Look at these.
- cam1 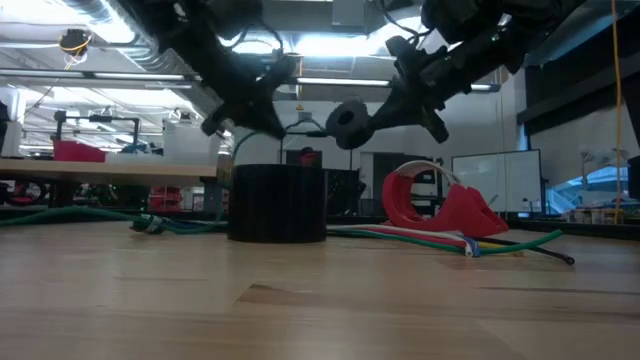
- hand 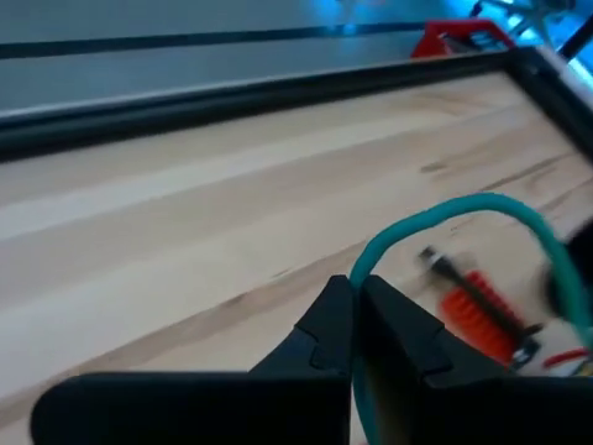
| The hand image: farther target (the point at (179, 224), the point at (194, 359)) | The point at (179, 224). |
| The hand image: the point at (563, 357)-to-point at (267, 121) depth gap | 10.2 cm. |
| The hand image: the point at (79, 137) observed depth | 27.7 cm. |
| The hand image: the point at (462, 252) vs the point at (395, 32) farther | The point at (395, 32). |
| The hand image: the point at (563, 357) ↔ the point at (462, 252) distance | 11.3 cm. |
